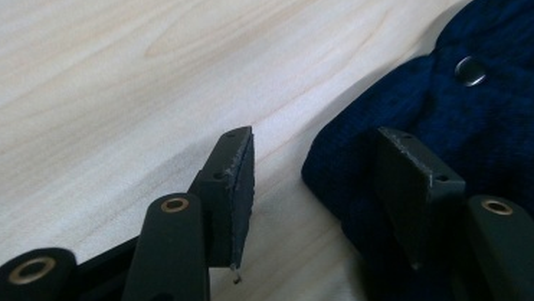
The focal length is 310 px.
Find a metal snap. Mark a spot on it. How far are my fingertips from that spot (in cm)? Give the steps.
Where the fingertips would meet: at (314, 153), depth ≈ 11.4 cm
Metal snap: at (469, 71), depth ≈ 11.5 cm
Forward = object depth - fingertip depth = 11.5 - 11.4 = 0.1 cm
Right of the fingertips ≈ 5.8 cm
Down from the fingertips ≈ -3.0 cm
Distance = √(forward² + right² + down²) = √(0.1² + 5.8² + (-3.0)²) = 6.5 cm
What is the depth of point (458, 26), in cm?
13.7
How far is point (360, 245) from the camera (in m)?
0.097
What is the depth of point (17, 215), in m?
0.106
